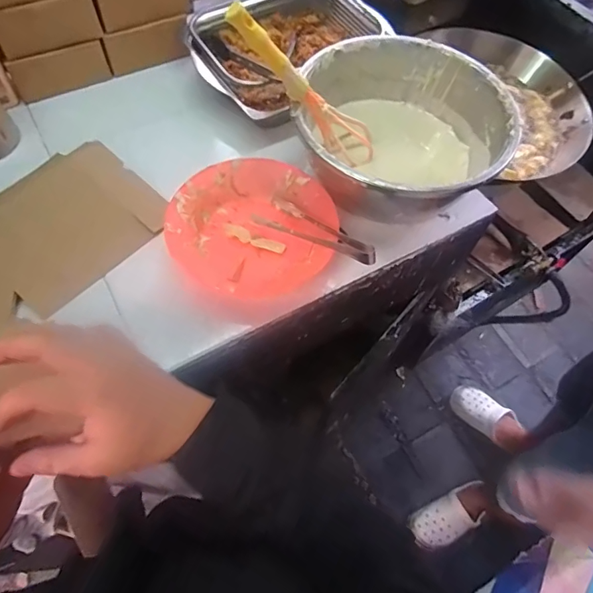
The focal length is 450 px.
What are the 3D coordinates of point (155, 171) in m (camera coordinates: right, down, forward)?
(-0.243, -0.216, 0.773)

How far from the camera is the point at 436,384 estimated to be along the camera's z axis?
1592 mm

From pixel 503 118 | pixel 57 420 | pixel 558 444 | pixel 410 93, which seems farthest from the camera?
pixel 558 444

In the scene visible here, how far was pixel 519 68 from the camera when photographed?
91.0 centimetres

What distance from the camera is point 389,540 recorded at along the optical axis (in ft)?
1.231

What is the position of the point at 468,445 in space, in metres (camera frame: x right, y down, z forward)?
(0.565, 0.489, 1.471)

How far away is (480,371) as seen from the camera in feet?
5.262

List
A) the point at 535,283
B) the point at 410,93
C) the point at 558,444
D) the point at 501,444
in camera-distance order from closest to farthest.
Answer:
1. the point at 410,93
2. the point at 558,444
3. the point at 535,283
4. the point at 501,444

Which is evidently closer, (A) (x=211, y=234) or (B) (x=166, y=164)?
(A) (x=211, y=234)

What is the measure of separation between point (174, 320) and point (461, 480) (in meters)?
1.211

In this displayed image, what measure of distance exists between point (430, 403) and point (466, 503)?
1.047 ft

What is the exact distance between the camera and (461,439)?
1.497 metres

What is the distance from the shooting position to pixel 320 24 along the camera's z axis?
2.704 feet

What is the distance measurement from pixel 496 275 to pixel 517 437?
74.1cm

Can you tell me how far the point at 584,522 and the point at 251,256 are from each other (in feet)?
1.828

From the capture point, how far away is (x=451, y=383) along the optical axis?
158.1 centimetres

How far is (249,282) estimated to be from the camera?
0.566 metres

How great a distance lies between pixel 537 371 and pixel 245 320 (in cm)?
142.2

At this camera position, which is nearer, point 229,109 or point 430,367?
point 229,109

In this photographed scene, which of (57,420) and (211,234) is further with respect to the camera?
(211,234)

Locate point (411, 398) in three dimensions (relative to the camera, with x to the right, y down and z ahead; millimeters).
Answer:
(386, 342, 1505)

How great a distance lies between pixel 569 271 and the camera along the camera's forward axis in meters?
1.961

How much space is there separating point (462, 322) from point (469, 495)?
0.685 metres
